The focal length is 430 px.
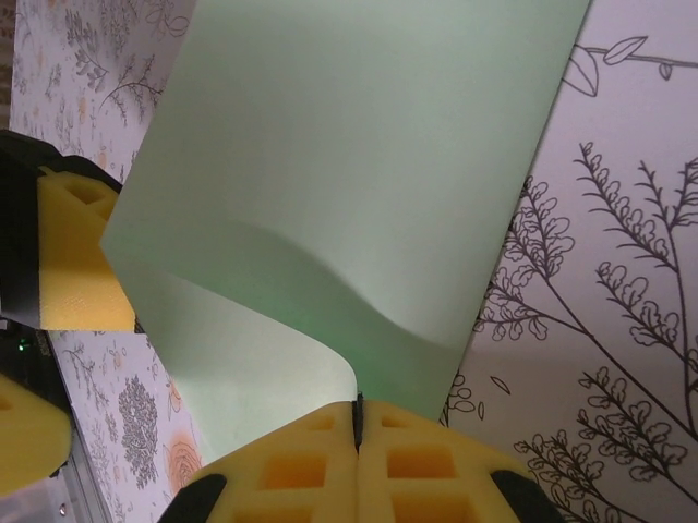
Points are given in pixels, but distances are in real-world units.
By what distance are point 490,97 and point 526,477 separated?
70 mm

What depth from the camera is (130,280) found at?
0.114 metres

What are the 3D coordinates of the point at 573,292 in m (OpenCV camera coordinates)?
(0.042, 0.006, 0.080)

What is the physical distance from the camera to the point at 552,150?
8.1cm

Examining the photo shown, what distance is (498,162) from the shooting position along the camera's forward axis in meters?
0.087

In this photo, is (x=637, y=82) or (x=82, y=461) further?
(x=82, y=461)

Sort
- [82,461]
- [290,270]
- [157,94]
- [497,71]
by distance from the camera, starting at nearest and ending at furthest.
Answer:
[497,71]
[290,270]
[157,94]
[82,461]

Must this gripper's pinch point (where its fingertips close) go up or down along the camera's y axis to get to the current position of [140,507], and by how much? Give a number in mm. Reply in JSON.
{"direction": "down", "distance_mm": 103}

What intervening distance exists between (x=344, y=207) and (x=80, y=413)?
0.320 metres

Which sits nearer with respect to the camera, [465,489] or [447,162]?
[465,489]

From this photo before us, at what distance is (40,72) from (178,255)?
380 mm

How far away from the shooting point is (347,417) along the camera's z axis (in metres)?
0.081

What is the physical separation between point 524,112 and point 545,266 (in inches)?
1.21

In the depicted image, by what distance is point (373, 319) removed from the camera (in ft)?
0.340

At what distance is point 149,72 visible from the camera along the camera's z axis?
0.210 metres

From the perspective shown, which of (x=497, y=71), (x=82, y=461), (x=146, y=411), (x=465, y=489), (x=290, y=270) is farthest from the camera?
(x=82, y=461)

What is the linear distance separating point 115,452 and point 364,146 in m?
0.266

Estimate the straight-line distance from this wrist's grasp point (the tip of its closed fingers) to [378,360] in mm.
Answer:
16

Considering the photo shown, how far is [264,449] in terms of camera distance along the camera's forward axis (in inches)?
2.76

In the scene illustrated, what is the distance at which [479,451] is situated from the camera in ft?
0.224

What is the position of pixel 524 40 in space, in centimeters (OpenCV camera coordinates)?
(3.4, -4.3, 8.2)

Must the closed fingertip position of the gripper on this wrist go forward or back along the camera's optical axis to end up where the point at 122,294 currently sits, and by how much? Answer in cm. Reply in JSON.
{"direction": "forward", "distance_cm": 4.6}

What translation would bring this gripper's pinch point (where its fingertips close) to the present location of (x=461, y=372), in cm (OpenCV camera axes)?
(2.4, -1.0, 0.3)

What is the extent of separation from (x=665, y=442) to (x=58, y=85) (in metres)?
0.419

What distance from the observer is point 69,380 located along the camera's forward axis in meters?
0.337

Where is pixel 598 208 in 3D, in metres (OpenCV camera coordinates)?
(0.044, -0.009, 0.076)

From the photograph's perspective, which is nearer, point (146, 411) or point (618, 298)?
point (618, 298)
